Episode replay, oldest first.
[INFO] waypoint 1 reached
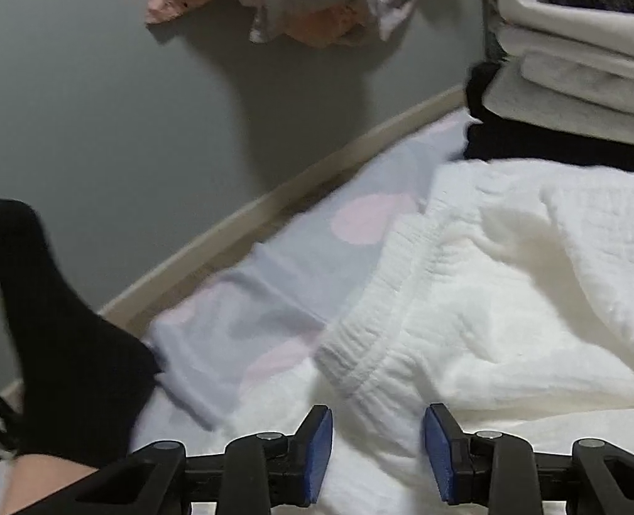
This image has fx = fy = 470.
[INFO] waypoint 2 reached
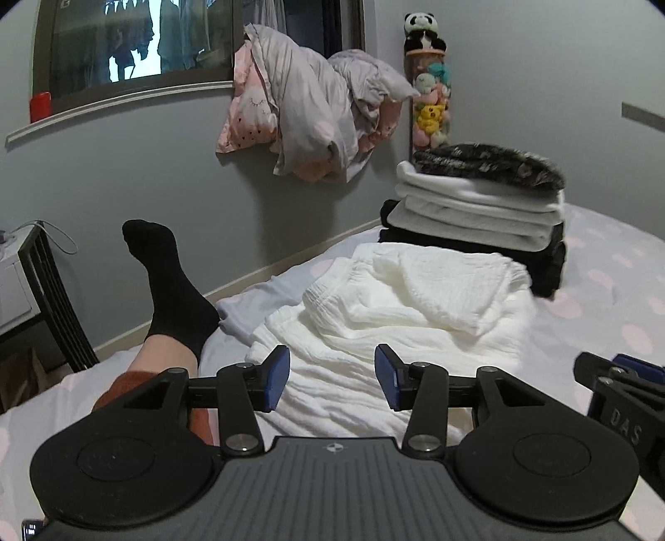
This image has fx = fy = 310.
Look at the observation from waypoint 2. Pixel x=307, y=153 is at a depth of 1002 mm.
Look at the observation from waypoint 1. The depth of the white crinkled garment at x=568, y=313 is 168 mm.
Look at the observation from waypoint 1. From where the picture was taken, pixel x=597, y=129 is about 283 mm away.
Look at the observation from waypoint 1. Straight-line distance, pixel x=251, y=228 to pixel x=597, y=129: 1093 mm.
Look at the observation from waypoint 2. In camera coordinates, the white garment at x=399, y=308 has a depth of 303 mm.
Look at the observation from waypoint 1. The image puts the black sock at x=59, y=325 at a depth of 269 mm.
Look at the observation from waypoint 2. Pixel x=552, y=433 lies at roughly 53 mm from the camera.
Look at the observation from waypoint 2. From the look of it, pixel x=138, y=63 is 788 mm from the camera.
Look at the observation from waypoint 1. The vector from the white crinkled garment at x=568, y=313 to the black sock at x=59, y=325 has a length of 288 mm.
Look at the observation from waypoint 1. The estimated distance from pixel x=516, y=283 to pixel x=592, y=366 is 55 mm.
